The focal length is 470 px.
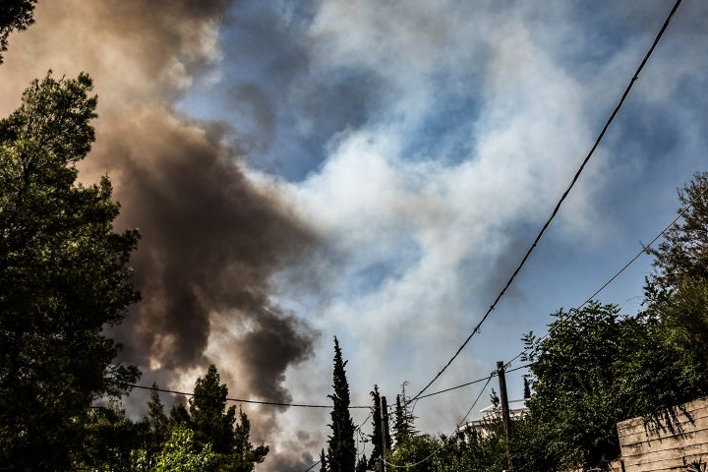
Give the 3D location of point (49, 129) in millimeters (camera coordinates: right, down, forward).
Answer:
(-10661, -3739, 15620)

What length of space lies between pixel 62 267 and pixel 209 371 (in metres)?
34.3

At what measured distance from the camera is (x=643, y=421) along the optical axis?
9786 millimetres

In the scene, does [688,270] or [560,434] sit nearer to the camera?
[560,434]

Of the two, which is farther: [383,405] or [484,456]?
[383,405]

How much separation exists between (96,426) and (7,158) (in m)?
9.94

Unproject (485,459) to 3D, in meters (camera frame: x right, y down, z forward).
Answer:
(5.01, 8.61, 18.61)

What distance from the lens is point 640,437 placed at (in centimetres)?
990

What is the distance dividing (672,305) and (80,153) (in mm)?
18075

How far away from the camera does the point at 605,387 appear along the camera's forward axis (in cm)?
1244

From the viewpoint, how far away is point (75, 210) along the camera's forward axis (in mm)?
16139

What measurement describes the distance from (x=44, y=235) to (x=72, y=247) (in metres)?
0.86

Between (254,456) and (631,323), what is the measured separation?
40369 millimetres

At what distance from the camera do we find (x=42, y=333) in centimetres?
1498

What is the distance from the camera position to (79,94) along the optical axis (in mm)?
16315

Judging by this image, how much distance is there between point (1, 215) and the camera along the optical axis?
1239cm

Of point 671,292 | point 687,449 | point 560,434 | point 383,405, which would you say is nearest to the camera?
point 687,449

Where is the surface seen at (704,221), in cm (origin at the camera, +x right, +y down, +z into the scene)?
(1738, -75, 2425)

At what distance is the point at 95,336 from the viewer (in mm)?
16308

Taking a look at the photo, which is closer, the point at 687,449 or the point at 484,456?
the point at 687,449

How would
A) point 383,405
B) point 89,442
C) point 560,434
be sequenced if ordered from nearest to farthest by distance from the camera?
point 560,434
point 89,442
point 383,405

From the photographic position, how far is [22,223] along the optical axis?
506 inches

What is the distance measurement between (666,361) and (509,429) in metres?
6.88
